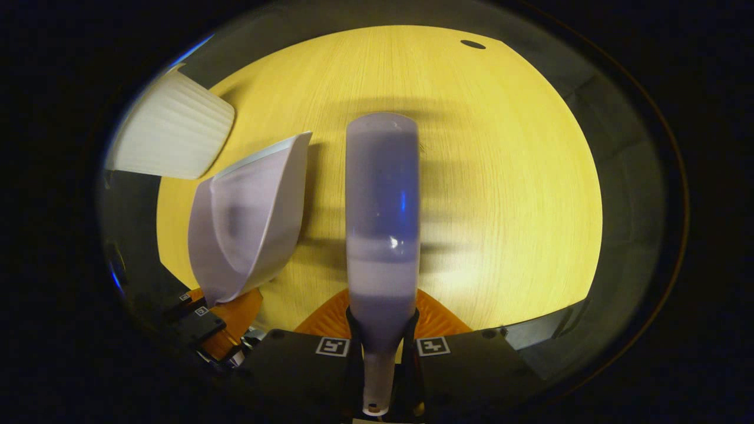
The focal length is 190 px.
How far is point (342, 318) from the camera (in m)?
0.10
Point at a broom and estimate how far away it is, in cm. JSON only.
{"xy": [382, 224], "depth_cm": 8.4}
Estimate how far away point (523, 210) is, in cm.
14.4
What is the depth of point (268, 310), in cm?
19.3
